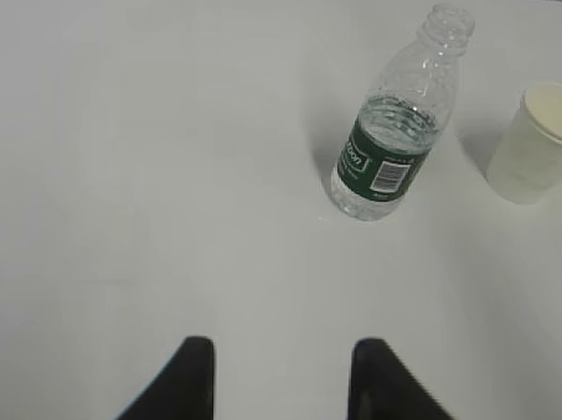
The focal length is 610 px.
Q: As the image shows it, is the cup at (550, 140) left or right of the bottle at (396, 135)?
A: Right.
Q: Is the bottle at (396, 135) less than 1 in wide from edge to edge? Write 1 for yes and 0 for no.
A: 0
